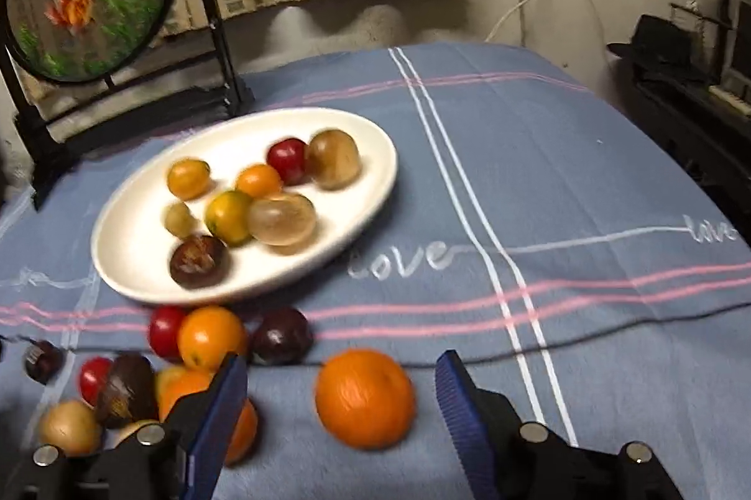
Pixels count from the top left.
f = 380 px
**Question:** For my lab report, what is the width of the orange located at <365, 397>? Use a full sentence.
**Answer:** The orange located at <365, 397> has a width of 4.2 centimeters.

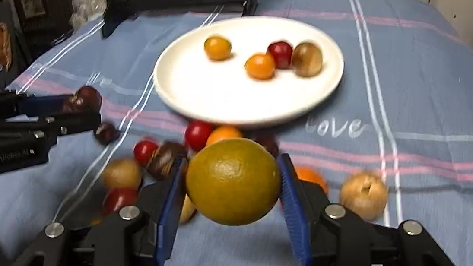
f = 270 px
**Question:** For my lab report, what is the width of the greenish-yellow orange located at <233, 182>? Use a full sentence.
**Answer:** The greenish-yellow orange located at <233, 182> has a width of 3.8 centimeters.

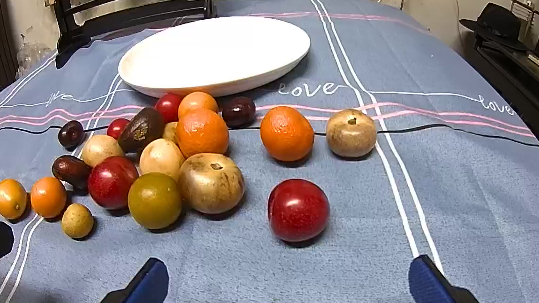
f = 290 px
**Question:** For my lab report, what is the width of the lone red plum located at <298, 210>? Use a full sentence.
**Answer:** The lone red plum located at <298, 210> has a width of 3.6 centimeters.

